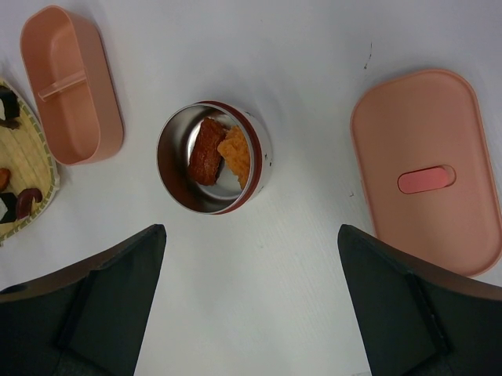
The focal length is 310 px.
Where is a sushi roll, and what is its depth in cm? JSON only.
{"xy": [8, 199], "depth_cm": 49.3}
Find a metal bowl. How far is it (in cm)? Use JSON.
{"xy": [222, 197], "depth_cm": 35.4}
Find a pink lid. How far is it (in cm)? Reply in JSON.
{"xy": [419, 136], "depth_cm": 27.1}
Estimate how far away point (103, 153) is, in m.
0.384
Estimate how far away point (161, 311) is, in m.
0.433
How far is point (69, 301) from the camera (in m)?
0.073
